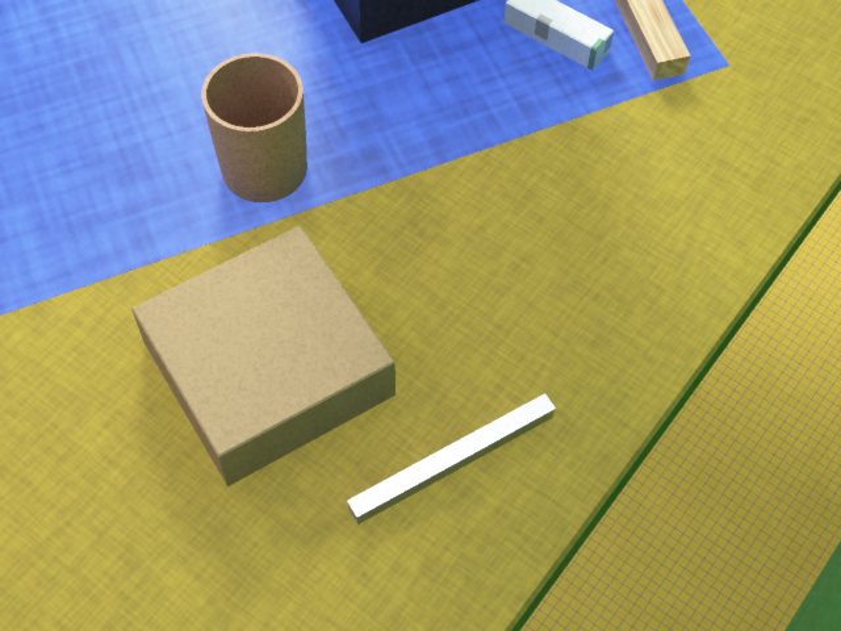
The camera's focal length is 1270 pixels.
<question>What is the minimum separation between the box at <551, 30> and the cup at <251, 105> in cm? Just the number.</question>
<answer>13.3</answer>
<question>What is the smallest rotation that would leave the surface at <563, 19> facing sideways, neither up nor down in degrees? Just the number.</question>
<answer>90</answer>
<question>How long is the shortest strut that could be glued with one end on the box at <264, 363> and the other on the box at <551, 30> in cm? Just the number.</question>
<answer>18.0</answer>
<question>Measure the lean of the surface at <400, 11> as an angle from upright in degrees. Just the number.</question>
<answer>0</answer>
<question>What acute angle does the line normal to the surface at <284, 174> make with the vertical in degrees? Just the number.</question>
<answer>88</answer>
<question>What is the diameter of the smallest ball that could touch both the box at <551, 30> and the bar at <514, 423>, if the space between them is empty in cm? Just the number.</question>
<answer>19.5</answer>
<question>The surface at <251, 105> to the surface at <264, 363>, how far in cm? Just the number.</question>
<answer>14.7</answer>
